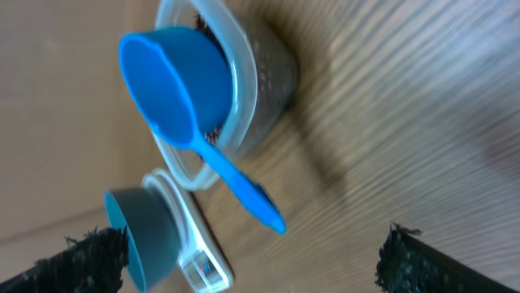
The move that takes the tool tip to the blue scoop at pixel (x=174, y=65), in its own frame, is 49 mm to the left, 50 mm up and 87 mm forward.
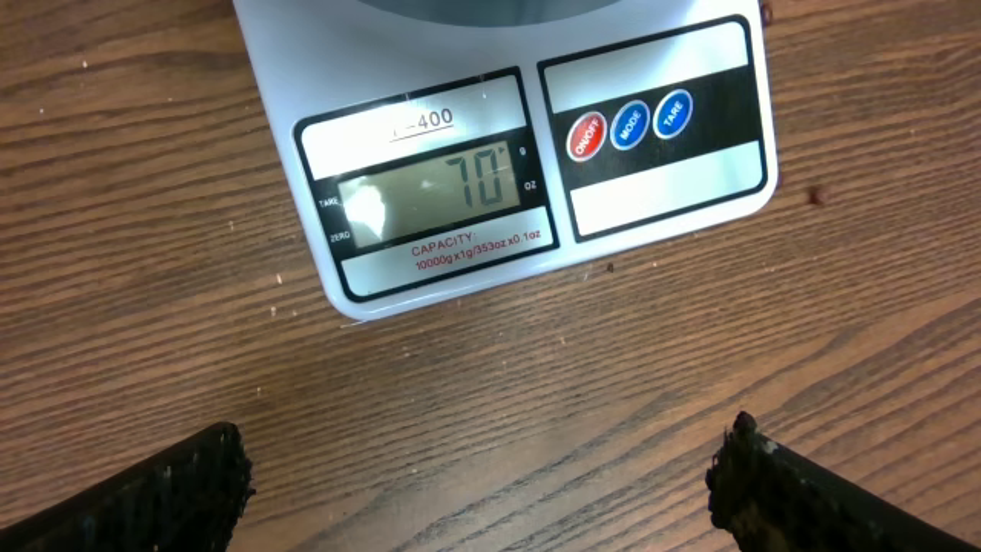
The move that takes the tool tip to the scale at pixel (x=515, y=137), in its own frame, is 8 mm to the right, 44 mm up and 83 mm forward.
